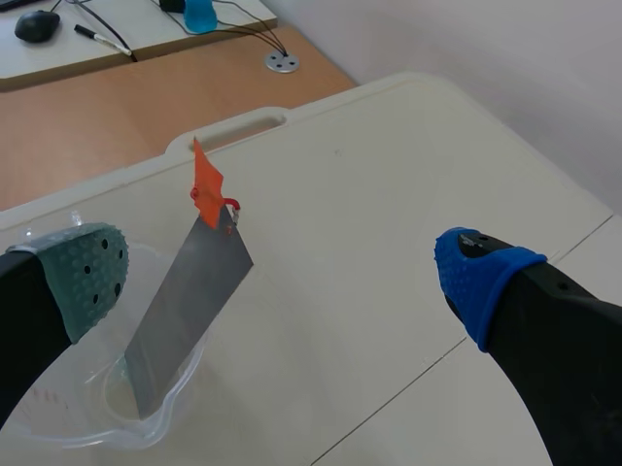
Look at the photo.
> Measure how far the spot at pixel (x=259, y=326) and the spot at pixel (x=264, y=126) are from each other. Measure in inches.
I'd say 8.6 in.
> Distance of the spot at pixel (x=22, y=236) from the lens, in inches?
Close to 10.7 in.
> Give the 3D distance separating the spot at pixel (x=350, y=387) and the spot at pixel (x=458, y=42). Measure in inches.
21.5 in or so.
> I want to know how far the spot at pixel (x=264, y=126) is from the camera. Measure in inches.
Close to 15.5 in.
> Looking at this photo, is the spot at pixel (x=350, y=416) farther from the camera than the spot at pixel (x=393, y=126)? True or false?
False.
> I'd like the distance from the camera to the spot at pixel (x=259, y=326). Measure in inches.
Its depth is about 10.4 in.
